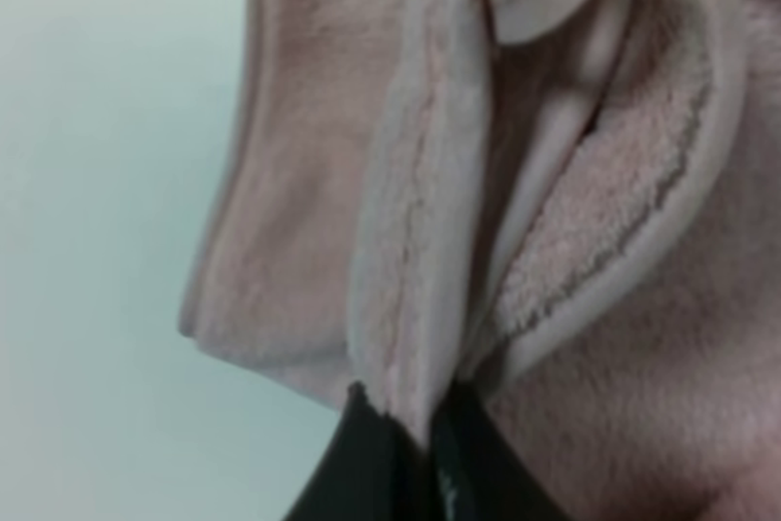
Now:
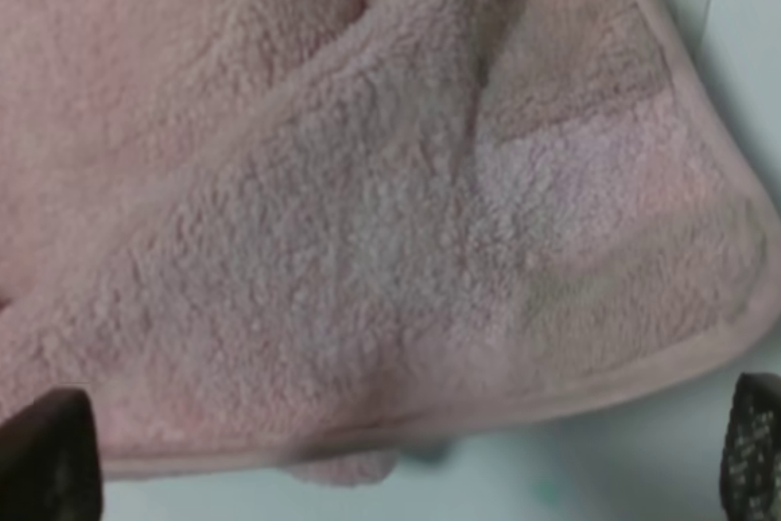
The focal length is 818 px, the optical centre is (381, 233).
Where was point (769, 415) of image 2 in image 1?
on the gripper
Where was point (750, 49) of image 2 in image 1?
out of view
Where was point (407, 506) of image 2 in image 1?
out of view
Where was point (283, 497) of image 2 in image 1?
out of view
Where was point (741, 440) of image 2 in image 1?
on the gripper
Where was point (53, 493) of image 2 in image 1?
on the gripper
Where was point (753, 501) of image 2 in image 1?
on the gripper
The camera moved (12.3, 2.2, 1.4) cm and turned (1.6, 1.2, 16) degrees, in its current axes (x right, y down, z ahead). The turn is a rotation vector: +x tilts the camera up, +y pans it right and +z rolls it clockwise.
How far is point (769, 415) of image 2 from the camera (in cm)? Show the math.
Same point in image 1: it moves with the camera, so can't triangulate
Estimated depth ≈ 10.1 cm
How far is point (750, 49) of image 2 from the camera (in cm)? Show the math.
Same point in image 1: out of view, so can't triangulate
Estimated depth ≈ 20.4 cm
